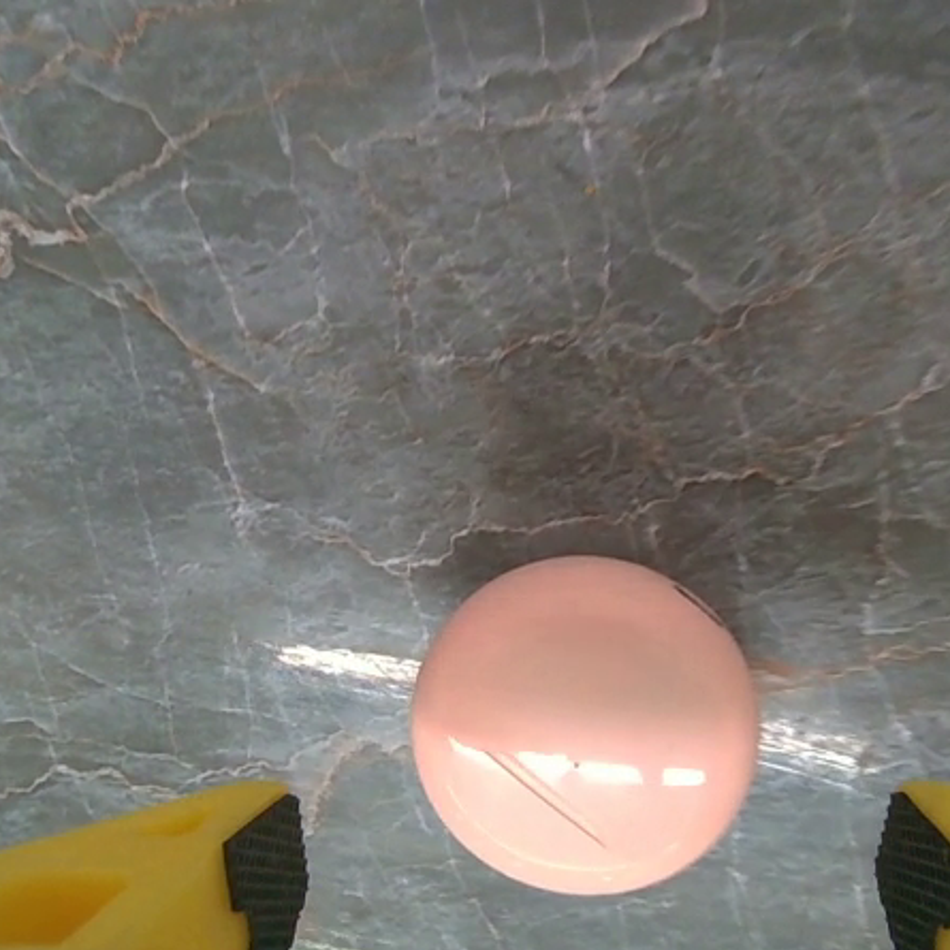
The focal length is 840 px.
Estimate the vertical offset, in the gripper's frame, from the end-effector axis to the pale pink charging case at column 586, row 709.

2 millimetres up.

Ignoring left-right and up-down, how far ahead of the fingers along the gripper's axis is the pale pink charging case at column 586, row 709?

About 17 millimetres.

